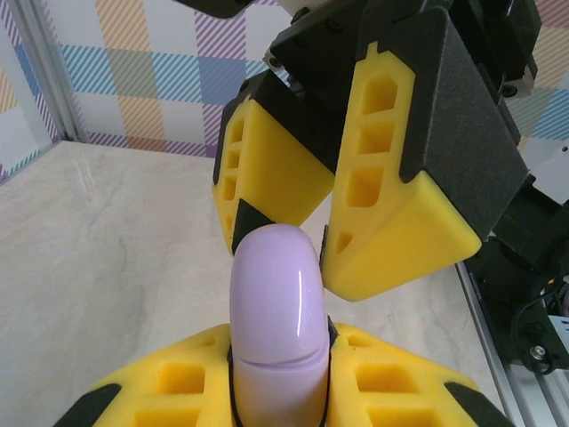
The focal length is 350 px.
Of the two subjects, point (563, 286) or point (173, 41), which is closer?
point (563, 286)

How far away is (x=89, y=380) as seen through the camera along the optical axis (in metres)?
0.329

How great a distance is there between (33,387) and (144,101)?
54.1 cm

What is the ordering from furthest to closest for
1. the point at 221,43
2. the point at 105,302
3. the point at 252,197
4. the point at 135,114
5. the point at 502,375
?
the point at 135,114
the point at 221,43
the point at 105,302
the point at 502,375
the point at 252,197

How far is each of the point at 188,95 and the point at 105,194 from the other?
0.831ft

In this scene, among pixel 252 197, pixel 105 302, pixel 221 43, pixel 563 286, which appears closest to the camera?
pixel 252 197

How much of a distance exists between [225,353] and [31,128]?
773mm

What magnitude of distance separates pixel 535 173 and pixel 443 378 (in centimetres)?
37.2

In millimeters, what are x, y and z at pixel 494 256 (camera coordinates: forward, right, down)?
(413, 257, 50)

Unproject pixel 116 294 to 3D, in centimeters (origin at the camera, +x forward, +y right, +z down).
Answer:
(40.7, -19.1, 9.4)

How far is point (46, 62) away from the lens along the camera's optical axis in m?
0.642

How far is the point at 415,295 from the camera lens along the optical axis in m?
0.429

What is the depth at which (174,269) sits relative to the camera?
1.447ft

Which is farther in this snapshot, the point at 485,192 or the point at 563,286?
the point at 563,286

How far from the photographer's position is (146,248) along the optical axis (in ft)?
1.538

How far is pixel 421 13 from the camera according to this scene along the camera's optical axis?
3.15 inches

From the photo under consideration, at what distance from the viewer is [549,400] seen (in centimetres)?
33.4

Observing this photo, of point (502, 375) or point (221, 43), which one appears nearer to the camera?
point (502, 375)

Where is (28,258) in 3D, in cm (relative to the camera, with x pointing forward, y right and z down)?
(44.4, -32.2, 5.6)

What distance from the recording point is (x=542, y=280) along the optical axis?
382 millimetres

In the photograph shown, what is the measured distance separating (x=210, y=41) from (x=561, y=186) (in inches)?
21.91

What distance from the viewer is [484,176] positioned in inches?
3.47

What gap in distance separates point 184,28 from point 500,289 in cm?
62.5
